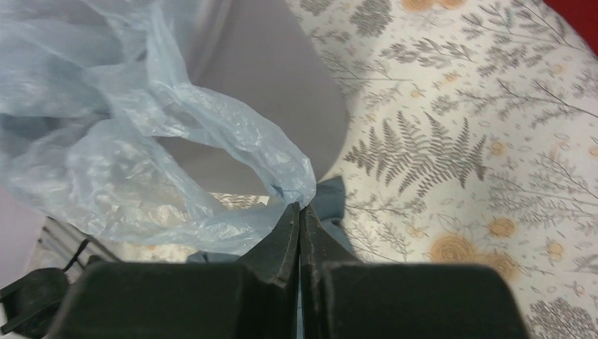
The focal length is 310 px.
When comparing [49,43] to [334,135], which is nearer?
[49,43]

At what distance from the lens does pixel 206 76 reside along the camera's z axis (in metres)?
0.17

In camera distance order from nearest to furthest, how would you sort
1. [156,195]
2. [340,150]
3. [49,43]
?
[156,195] < [49,43] < [340,150]

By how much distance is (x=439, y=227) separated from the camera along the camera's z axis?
327 mm

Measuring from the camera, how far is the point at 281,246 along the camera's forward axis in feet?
0.30

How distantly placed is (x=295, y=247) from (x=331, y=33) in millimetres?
404

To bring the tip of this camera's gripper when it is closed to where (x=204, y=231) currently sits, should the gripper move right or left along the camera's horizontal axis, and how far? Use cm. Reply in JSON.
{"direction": "left", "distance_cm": 5.0}

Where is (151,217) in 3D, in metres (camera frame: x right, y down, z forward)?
(-0.085, 0.025, 0.172)

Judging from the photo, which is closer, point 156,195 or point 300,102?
point 156,195

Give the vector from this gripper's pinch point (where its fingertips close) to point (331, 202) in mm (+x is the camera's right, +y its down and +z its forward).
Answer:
(38, 18, 229)

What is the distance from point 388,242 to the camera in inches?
13.69

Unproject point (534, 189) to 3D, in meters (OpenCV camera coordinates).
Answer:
(0.228, 0.016, 0.295)

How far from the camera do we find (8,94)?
20.9 cm

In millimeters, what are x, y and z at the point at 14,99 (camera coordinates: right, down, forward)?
(-200, -51, 210)

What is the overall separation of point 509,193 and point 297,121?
8.83 inches

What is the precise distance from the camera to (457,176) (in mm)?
328

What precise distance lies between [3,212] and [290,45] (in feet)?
2.43

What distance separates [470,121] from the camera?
0.33 metres

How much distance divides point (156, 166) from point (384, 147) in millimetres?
269

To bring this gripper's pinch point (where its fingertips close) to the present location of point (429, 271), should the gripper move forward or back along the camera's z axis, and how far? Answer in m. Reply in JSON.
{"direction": "back", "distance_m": 0.117}

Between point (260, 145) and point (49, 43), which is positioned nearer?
point (260, 145)

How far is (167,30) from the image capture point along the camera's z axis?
155 millimetres

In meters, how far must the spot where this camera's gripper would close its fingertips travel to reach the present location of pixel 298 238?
0.05

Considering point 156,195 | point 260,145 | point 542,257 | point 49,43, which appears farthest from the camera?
point 542,257

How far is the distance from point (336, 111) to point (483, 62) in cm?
17.0

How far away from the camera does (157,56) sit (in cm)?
15.8

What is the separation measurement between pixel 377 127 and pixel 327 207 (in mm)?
116
